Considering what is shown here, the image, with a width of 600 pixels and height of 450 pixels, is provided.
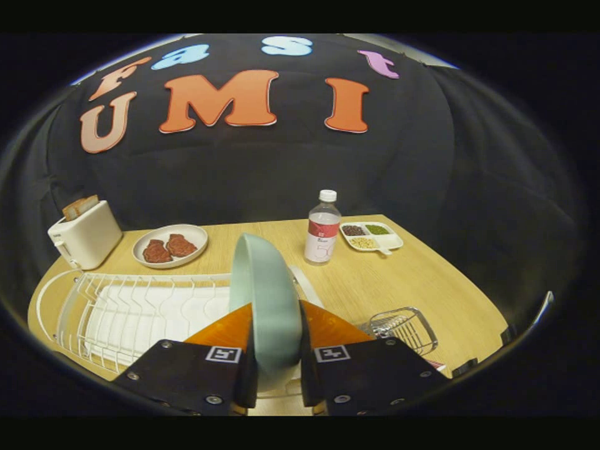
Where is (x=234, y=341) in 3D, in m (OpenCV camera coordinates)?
(-0.029, 0.063, 0.078)

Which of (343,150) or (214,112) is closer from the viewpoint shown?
(214,112)

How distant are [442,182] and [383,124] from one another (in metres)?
0.405

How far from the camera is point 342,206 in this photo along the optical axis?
668mm

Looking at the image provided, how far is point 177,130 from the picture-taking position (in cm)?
41.7

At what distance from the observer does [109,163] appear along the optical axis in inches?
15.33

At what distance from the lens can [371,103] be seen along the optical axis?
0.500 metres

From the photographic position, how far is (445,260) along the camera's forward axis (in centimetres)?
45.2

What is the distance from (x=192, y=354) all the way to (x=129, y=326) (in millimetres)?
298

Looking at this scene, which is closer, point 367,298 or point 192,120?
point 367,298

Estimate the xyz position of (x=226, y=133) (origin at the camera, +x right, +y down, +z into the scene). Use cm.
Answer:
(-18.4, -28.1, 46.5)

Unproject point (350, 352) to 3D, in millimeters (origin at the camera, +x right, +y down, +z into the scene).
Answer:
(23, 58, 65)

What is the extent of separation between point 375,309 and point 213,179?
532 millimetres

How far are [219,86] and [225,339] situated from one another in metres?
0.594

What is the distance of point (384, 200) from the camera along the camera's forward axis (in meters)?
0.695

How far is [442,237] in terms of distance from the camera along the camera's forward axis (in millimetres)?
843

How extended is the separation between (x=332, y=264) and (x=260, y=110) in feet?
1.546

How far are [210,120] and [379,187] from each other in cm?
57.1

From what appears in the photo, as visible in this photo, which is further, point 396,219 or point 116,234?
point 396,219

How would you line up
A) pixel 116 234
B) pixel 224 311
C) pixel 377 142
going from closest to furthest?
1. pixel 224 311
2. pixel 116 234
3. pixel 377 142

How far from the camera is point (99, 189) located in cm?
41.3

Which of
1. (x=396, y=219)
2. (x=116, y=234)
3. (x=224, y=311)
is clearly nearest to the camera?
(x=224, y=311)

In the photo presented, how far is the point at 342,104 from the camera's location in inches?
19.16
